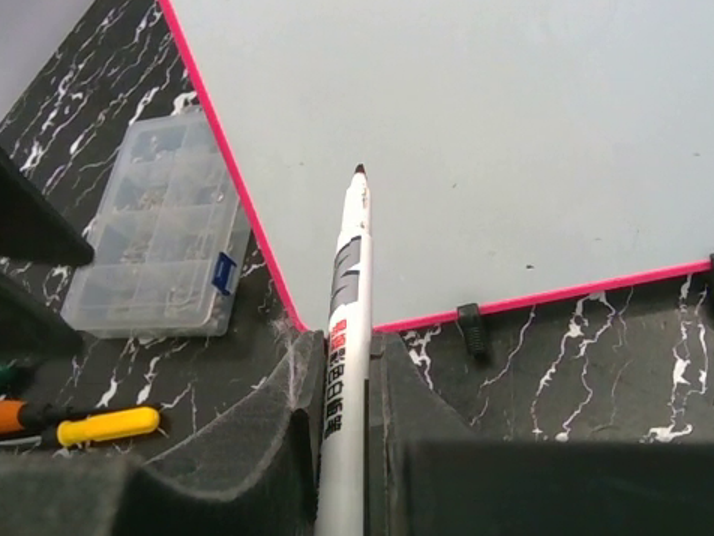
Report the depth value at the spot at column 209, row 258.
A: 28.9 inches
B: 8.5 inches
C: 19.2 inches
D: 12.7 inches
C
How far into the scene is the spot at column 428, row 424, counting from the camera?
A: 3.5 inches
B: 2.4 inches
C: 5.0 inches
A
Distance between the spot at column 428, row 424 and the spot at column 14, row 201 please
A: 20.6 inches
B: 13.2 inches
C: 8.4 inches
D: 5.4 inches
B
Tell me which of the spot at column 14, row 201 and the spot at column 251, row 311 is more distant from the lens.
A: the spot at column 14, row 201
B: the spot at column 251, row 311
B
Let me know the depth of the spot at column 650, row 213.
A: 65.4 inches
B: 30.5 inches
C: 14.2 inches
C
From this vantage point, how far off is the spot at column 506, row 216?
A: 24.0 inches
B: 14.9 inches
B
